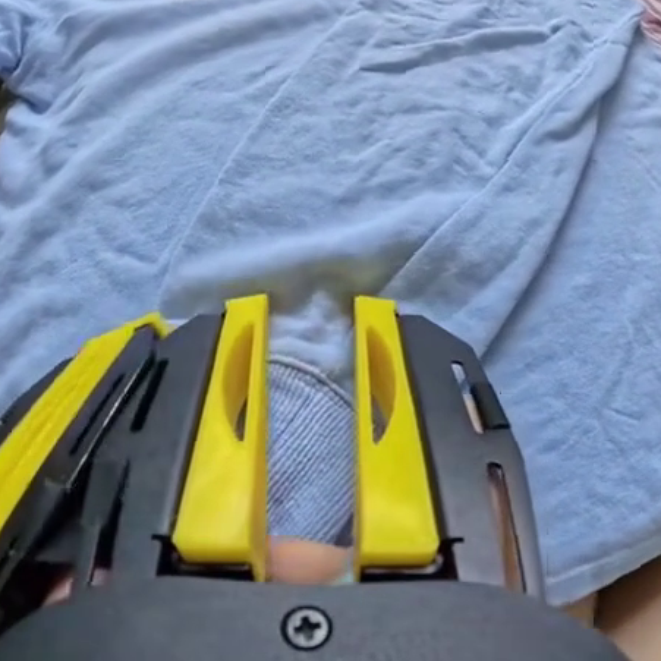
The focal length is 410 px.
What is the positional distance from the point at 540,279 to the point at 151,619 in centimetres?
22.3

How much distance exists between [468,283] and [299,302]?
0.087 meters

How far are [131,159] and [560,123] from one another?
28.7cm

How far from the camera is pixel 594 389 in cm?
19.0

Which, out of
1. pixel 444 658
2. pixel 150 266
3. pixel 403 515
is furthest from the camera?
pixel 150 266

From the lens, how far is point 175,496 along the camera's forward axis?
2.59 inches

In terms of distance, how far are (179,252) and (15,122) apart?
0.251 m

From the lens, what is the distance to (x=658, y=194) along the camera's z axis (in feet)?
0.724

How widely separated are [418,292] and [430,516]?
15.1 cm

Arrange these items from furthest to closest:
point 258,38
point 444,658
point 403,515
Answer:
point 258,38
point 403,515
point 444,658

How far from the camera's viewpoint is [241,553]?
60 mm

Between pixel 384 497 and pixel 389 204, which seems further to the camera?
pixel 389 204

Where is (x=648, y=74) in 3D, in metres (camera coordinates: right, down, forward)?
(0.281, -0.217, 0.254)

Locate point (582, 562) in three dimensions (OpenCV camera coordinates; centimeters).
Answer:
(12.5, 11.5, 16.6)

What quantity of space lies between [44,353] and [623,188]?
1.230ft

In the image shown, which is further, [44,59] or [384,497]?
[44,59]

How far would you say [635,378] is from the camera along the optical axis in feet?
0.622

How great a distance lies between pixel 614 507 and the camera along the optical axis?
172mm

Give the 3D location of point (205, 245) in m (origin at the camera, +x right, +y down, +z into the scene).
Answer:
(-0.069, -0.047, 0.219)

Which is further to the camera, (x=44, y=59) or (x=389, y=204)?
(x=44, y=59)

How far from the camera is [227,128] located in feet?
0.800

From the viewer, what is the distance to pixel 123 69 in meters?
0.270

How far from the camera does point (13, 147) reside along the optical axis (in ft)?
0.880
